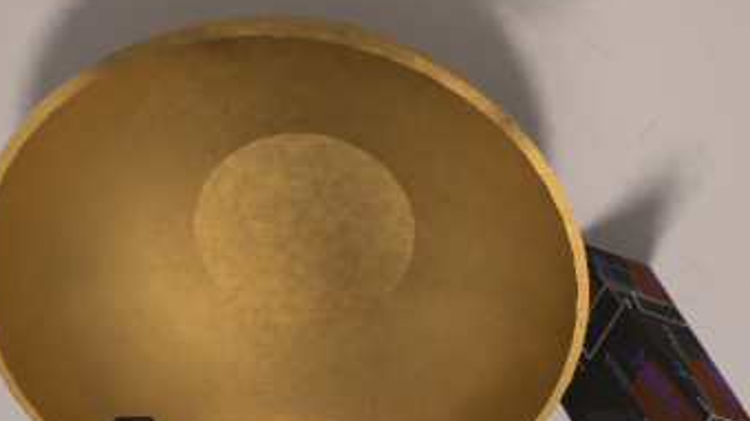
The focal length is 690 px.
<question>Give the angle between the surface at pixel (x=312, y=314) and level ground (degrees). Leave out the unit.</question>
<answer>1</answer>
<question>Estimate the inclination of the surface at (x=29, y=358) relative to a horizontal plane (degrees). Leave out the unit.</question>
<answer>84</answer>
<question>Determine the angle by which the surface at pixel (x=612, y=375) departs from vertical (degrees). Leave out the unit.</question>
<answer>13</answer>
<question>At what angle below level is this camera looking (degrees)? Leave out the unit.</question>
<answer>63</answer>
